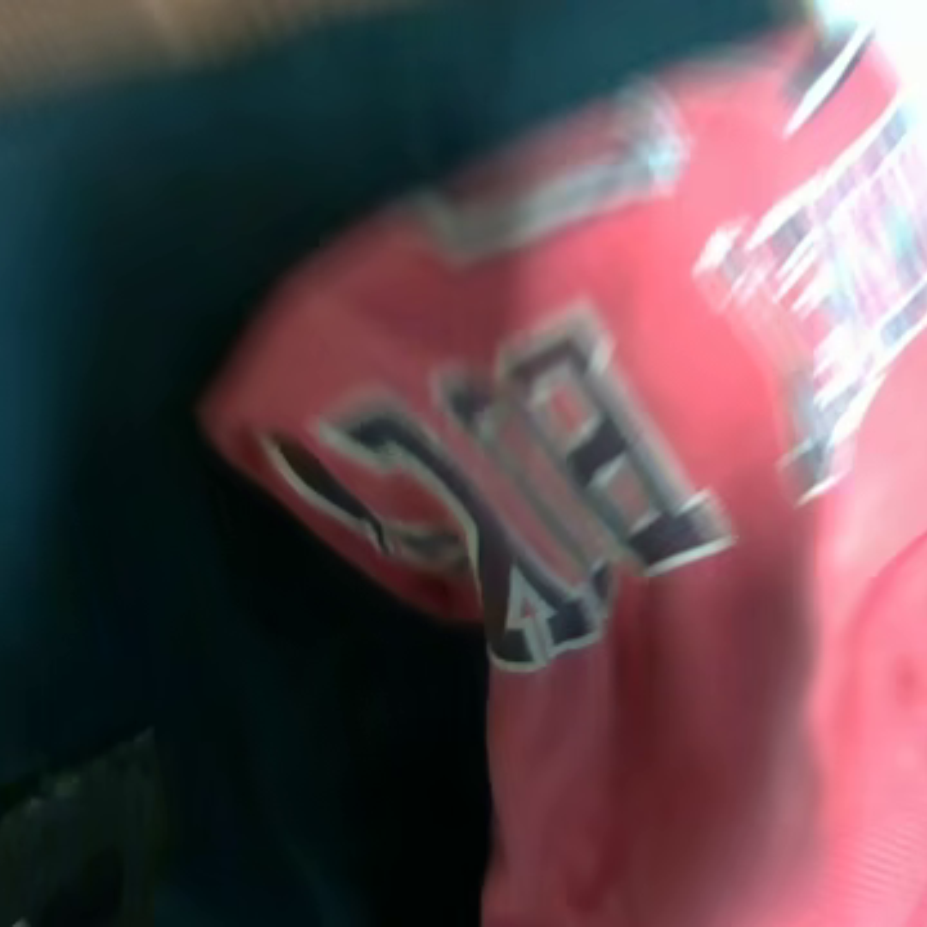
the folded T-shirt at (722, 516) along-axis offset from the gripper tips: 0.046 m
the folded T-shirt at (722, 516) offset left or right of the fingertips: 0.025 m to the right
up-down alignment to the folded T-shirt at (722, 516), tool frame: 0.006 m up
